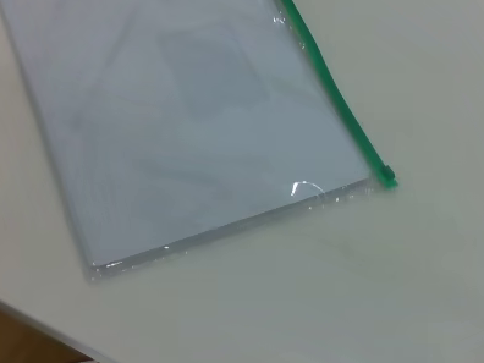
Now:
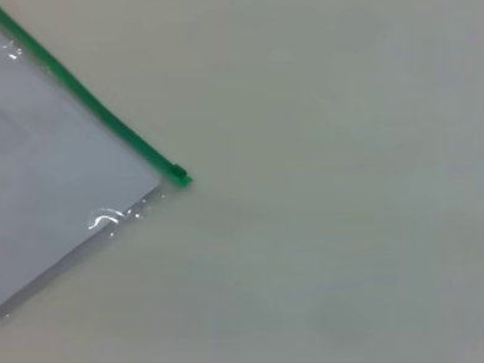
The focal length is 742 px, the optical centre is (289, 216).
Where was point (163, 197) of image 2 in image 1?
[367, 191]
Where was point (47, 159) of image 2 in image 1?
[276, 122]
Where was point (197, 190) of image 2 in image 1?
[399, 195]
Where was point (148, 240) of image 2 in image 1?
[340, 224]
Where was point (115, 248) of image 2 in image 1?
[309, 221]
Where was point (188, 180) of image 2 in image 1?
[394, 184]
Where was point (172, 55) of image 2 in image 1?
[417, 66]
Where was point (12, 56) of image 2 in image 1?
[275, 22]
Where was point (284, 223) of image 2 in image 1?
[471, 255]
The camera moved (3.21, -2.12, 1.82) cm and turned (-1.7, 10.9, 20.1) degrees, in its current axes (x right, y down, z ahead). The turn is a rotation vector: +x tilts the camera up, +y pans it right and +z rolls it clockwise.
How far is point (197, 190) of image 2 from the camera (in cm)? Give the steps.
Match in image 1: (399, 195)
Lens distortion: small
With the camera's turn undone = (399, 195) rotated by (1.7, -10.9, -20.1) degrees = (242, 162)
Disparity in x = 242 − 197 = 45 px
Pixels from centre = 242 − 289 = -47 px
Depth = (focal length × move right − pixels from centre × move ahead) / disparity = (742 × 3.21 − (-47) × 1.82) / 45 = (2381.82 − (-85.54)) / 45 = 2467.36 / 45 = 54.8 cm
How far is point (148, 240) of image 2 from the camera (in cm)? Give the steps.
Match in image 1: (340, 224)
Lens distortion: small
With the camera's turn undone = (340, 224) rotated by (1.7, -10.9, -20.1) degrees = (197, 209)
Disparity in x = 197 − 148 = 49 px
Pixels from centre = 197 − 289 = -92 px
Depth = (focal length × move right − pixels from centre × move ahead) / disparity = (742 × 3.21 − (-92) × 1.82) / 49 = (2381.82 − (-167.44)) / 49 = 2549.26 / 49 = 52.0 cm
